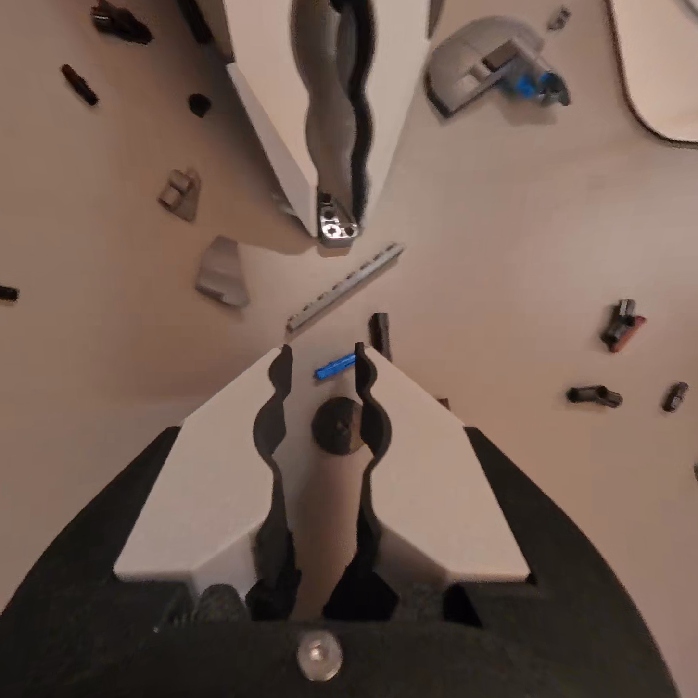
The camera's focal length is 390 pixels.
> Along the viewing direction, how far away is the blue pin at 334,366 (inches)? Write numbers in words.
six inches
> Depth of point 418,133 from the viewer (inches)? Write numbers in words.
eight inches
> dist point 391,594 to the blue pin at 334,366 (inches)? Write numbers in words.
four inches
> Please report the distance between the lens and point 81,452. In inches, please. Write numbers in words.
five inches
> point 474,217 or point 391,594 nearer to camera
point 391,594
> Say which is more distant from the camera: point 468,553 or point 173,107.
point 173,107
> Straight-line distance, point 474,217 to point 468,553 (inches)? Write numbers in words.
seven inches
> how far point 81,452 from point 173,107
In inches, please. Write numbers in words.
six inches
